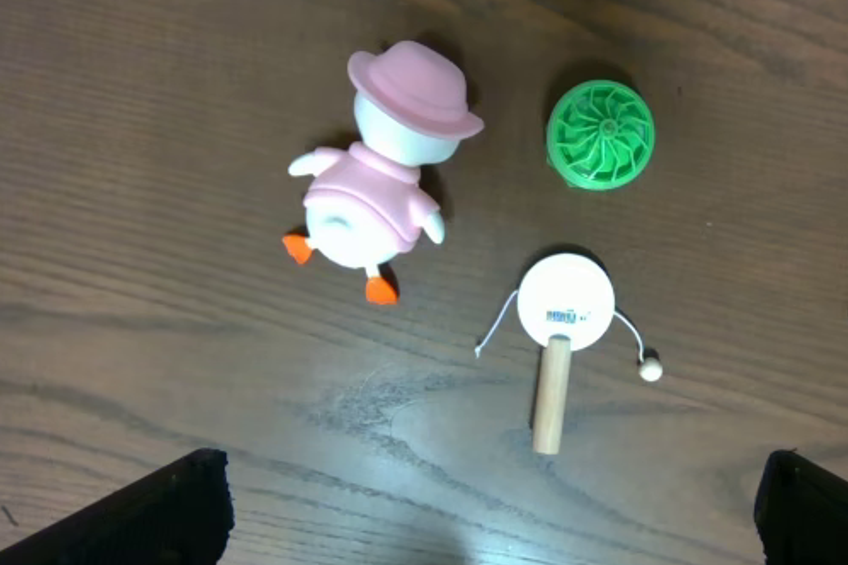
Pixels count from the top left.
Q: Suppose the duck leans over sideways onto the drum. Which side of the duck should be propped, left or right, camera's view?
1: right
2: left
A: 1
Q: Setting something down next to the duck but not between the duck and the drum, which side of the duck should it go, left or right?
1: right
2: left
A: 2
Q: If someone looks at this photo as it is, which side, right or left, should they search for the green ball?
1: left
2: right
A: 2
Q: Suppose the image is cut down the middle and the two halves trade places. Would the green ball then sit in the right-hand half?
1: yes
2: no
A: 2
